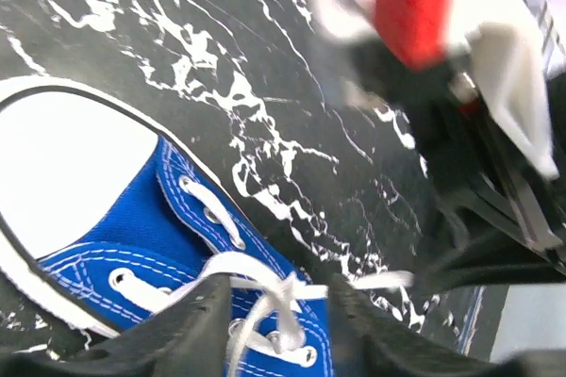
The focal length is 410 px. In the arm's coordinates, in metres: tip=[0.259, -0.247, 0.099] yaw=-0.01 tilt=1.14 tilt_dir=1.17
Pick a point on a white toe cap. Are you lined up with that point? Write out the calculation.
White toe cap: pixel (61, 180)
Going straight down, the gripper lands at: (258, 278)
Gap right in the image ≈ -0.065 m
Gap up in the image ≈ 0.034 m
Image right, in the arm's axes = (cos(yaw), sin(yaw)) = (cos(-0.01), sin(-0.01)) = (1.000, -0.010)
Image up, in the arm's axes = (-sin(yaw), cos(yaw)) = (0.010, 1.000)
Move = gap right · image right + gap up · image up = -0.065 · (1.000, -0.010) + 0.034 · (0.010, 1.000) = (-0.065, 0.035) m
Target = tip + move = (0.259, -0.247) + (-0.065, 0.035) = (0.194, -0.212) m
Length of the move = √((-0.065)² + 0.035²) = 0.074 m
Lined up (within 0.02 m)? 0.074 ≥ 0.02, so no
